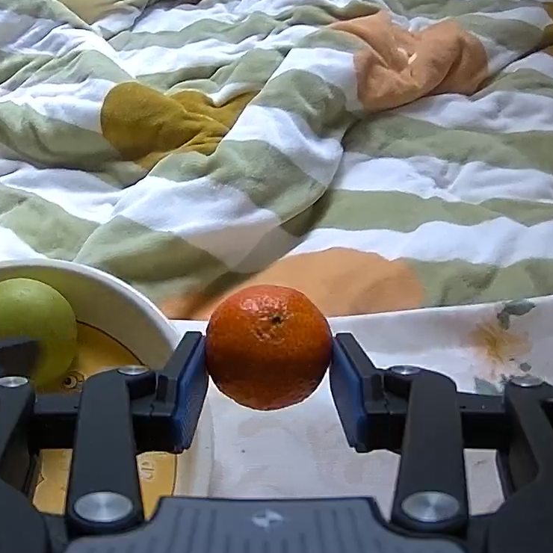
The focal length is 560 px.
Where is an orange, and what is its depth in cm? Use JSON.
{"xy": [267, 335], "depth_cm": 13.0}
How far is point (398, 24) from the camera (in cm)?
78.4
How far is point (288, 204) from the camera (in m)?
0.535
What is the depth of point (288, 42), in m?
0.752
